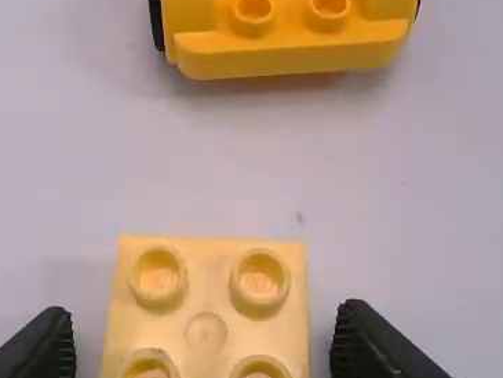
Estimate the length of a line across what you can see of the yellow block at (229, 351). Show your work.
Actual size ≈ 3.1 cm
Endpoints: (105, 351), (309, 351)
Size in pixels = 309 − 105 = 204 px
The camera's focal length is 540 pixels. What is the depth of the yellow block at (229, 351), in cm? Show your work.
Depth = focal length × actual size ÷ size in pixels = 540 × 3.1 ÷ 204 = 8.2 cm
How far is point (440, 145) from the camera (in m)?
0.122
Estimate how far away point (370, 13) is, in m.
0.115
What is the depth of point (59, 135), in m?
0.126
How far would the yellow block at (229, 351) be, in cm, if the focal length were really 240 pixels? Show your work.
Depth = focal length × actual size ÷ size in pixels = 240 × 3.1 ÷ 204 = 3.6 cm
